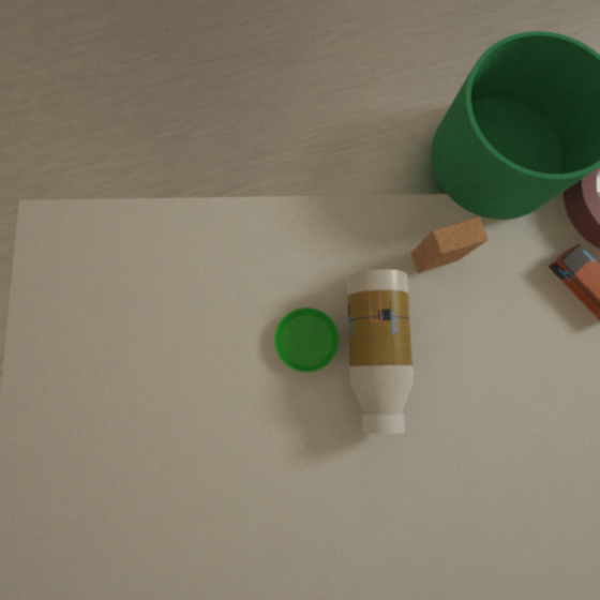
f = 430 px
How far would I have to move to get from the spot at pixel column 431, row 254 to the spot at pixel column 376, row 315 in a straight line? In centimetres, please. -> 6.4 centimeters
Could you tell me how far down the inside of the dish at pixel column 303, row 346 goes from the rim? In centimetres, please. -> 0.6 centimeters
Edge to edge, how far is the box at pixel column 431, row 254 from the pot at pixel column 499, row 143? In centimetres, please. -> 3.2 centimeters
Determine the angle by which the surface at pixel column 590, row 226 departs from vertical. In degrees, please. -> 0°
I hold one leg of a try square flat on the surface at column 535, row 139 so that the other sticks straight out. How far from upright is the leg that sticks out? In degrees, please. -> 0°
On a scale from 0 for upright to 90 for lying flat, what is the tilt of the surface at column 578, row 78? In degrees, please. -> 0°
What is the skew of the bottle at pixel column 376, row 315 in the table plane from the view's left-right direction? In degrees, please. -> 89°
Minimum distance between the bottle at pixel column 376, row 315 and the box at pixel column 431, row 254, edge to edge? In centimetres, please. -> 1.8 centimeters
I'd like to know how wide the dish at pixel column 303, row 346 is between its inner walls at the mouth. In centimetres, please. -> 4.9 centimeters
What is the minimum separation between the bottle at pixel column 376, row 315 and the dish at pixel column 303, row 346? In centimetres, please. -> 0.9 centimeters
